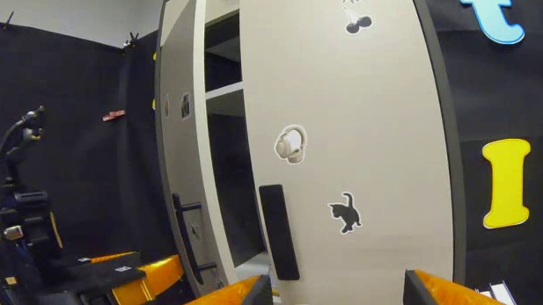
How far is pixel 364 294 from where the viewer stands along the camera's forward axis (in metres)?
0.350

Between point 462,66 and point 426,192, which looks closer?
point 426,192

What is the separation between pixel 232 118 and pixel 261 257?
1.429 feet

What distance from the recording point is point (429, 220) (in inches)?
12.24

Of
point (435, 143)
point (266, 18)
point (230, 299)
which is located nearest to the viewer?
point (230, 299)

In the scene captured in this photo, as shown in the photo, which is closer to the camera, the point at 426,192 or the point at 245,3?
the point at 426,192

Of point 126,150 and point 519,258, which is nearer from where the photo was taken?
point 519,258

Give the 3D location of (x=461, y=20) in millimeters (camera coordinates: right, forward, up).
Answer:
(591, 673, 500)

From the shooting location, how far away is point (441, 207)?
303 mm

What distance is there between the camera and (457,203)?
0.296 m

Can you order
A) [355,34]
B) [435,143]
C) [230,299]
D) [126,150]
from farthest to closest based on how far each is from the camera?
[126,150] > [355,34] > [435,143] > [230,299]

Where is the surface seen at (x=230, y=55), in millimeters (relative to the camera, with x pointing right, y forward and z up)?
(-119, 713, 289)

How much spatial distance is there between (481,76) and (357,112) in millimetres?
645

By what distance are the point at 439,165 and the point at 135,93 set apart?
1.257 metres

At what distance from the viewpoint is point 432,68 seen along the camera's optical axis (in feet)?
0.998

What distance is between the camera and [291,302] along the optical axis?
0.403m

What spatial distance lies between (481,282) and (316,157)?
0.870 m

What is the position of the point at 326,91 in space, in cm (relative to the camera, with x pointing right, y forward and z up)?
(7.2, 36.8, 9.3)

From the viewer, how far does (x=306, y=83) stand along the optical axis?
0.380m

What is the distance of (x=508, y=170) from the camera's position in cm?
64.2

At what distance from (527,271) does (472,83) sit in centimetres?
77.5

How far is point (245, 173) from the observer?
0.781 m
